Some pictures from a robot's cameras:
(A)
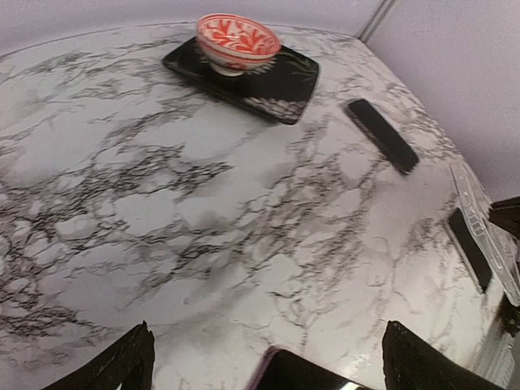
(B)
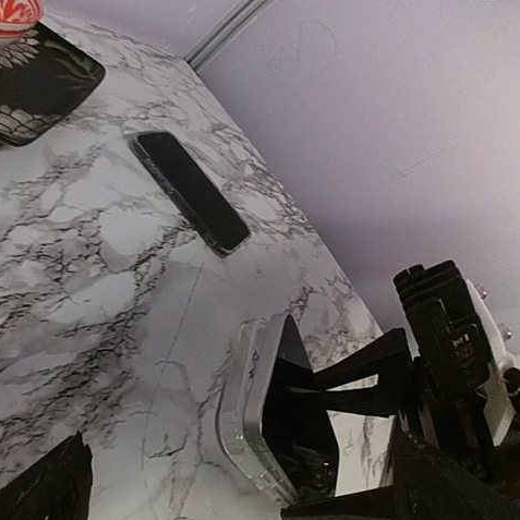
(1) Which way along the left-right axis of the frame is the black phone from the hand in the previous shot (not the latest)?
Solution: right
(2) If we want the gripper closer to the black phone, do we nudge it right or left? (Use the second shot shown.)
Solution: left
